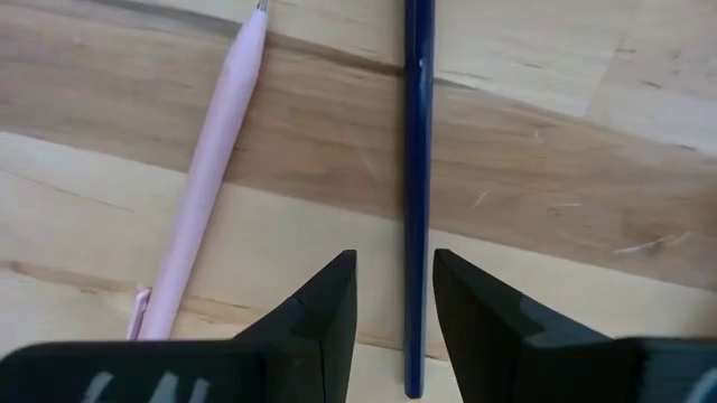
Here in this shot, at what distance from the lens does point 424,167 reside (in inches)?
4.22

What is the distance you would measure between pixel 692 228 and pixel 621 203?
32 mm

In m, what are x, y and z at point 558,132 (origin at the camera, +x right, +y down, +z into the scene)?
(0.059, -0.021, 0.110)

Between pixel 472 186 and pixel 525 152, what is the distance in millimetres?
19

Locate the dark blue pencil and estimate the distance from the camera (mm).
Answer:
(415, 190), 110 mm

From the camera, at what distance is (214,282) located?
0.415 ft

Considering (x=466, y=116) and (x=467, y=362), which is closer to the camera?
(x=467, y=362)

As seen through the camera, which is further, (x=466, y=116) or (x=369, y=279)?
(x=369, y=279)

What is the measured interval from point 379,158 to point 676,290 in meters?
0.126

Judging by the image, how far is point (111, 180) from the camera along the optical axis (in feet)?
0.362

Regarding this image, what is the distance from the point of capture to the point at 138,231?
0.117 m

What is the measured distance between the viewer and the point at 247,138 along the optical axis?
106 millimetres

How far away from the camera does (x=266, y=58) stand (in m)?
0.098

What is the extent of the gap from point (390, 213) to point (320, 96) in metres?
0.042

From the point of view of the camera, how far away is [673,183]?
0.391ft

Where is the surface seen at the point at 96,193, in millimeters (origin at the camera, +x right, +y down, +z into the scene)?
(-83, -3, 111)

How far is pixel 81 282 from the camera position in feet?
0.408

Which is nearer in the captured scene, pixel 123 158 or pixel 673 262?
pixel 123 158
